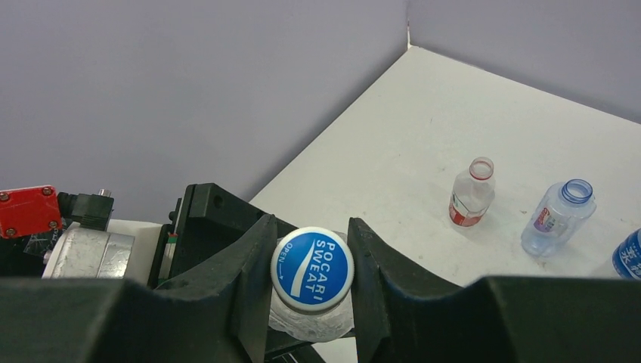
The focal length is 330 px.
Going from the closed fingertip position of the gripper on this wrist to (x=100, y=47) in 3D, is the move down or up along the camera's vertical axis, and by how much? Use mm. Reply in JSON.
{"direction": "up", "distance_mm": 188}

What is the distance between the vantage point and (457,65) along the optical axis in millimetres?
802

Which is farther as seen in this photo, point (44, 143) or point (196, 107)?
point (196, 107)

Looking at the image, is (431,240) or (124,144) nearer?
(124,144)

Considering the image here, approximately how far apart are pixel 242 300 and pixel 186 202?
0.127 metres

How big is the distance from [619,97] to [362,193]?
515 millimetres

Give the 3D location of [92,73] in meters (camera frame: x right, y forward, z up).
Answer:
(-0.293, 0.421, 0.139)

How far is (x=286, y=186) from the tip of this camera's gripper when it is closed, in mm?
597

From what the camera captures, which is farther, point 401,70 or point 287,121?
point 401,70

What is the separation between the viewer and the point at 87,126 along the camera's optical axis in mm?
447

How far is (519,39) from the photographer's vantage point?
2.192ft

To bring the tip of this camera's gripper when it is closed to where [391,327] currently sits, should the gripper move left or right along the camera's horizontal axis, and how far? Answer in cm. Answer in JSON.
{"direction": "right", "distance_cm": 1.8}

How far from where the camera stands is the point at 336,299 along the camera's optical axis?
0.108 m

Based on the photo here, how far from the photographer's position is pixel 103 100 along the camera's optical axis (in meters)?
0.445

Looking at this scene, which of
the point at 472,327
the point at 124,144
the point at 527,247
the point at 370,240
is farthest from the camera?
the point at 527,247

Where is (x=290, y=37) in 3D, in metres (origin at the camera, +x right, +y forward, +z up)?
(-0.051, 0.613, 0.269)

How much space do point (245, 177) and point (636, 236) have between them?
62.6cm

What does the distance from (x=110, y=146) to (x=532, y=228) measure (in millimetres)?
644

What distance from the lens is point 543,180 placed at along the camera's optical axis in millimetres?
597

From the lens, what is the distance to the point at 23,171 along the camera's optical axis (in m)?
0.421

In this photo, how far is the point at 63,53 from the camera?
1.280 feet

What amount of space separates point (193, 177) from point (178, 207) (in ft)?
1.453

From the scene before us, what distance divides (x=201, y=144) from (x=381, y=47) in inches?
20.14

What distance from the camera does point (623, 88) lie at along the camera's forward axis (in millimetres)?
595

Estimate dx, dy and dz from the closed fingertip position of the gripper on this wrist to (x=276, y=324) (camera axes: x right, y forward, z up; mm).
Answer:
(-21, 37, -64)

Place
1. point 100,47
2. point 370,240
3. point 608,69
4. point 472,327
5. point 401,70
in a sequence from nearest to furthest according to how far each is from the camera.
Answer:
point 472,327, point 370,240, point 100,47, point 608,69, point 401,70

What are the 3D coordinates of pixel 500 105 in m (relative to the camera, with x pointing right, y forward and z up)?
(0.396, 0.709, 0.164)
